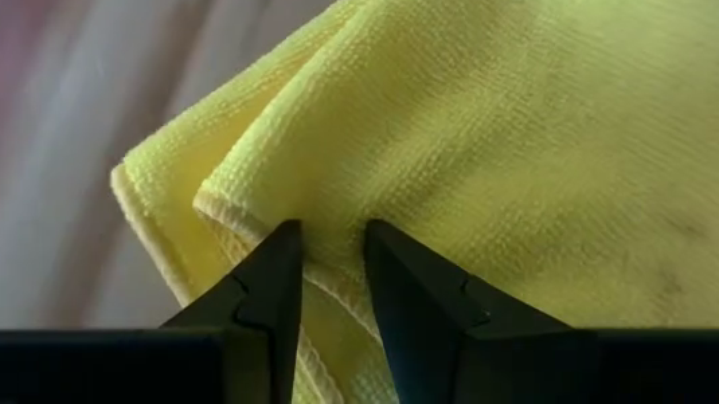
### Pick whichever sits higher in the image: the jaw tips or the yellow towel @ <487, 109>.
the yellow towel @ <487, 109>

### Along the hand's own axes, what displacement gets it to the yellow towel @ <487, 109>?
right 1.6 in, up 1.2 in, forward 0.7 in

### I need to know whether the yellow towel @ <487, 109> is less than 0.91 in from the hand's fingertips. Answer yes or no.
no

